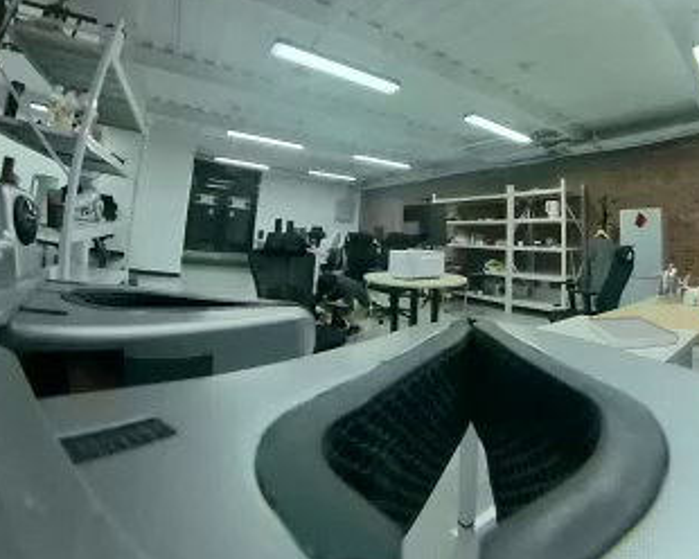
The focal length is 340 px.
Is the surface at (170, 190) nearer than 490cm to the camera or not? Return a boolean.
False
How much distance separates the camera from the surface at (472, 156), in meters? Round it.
5.45m.
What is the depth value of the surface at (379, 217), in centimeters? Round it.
711cm.
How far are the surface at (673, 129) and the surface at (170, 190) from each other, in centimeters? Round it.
827cm.
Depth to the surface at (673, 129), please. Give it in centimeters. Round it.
252cm.
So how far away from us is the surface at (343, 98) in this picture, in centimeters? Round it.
413cm.
